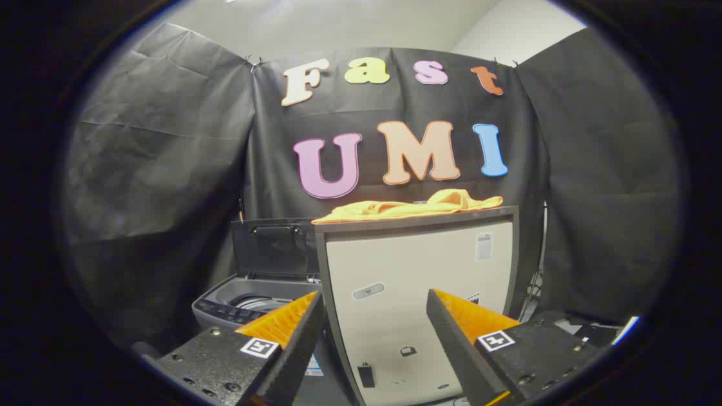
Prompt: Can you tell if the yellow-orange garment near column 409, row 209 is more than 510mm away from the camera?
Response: No

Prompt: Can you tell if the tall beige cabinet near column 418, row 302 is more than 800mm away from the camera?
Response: No

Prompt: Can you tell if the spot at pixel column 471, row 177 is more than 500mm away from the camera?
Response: Yes

